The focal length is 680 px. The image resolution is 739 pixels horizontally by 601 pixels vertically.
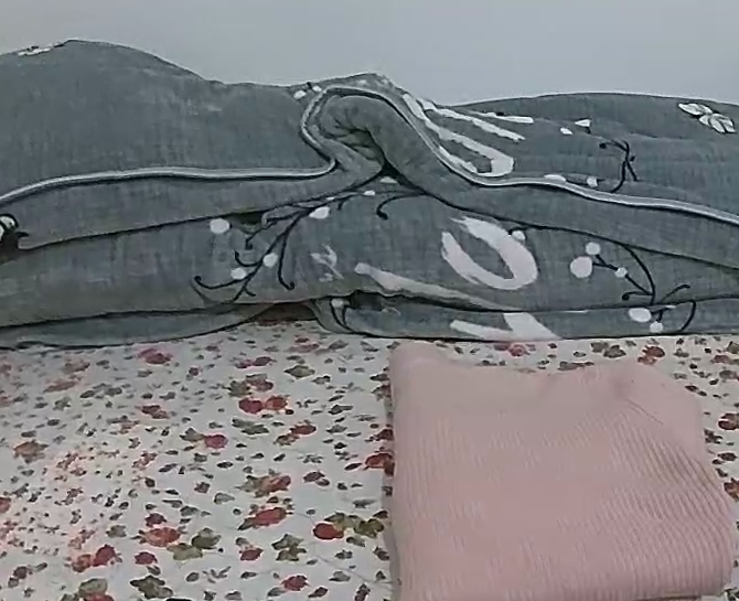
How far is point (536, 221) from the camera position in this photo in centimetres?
65.7

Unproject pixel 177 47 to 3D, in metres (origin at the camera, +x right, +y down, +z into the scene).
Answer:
(-0.286, -0.373, 0.921)

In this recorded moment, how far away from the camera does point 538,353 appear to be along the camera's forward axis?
0.63 meters

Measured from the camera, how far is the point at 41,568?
15.17 inches

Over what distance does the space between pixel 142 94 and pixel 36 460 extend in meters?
0.40

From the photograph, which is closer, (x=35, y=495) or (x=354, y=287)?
(x=35, y=495)

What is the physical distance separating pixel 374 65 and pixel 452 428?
2.115 ft

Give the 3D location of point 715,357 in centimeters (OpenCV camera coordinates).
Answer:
(33.7, 4.8, 60.5)

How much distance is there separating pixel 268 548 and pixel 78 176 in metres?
0.42

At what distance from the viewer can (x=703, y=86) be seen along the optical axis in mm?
884

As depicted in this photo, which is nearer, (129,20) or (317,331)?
(317,331)

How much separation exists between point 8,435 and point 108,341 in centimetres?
17.8

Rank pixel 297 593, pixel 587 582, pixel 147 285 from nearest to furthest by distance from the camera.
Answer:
pixel 587 582 < pixel 297 593 < pixel 147 285

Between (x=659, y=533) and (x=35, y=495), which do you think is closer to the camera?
(x=659, y=533)

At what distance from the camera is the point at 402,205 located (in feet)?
2.18

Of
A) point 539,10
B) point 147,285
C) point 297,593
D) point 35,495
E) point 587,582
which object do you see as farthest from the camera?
point 539,10

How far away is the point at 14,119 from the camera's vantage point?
65.3cm

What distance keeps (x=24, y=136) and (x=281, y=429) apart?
420mm

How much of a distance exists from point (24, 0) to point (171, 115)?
49.2cm

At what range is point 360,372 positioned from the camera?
0.62 metres

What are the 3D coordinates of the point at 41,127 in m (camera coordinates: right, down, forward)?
(-0.348, -0.193, 0.645)

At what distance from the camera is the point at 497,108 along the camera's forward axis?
2.899 ft

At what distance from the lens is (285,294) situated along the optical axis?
679 millimetres
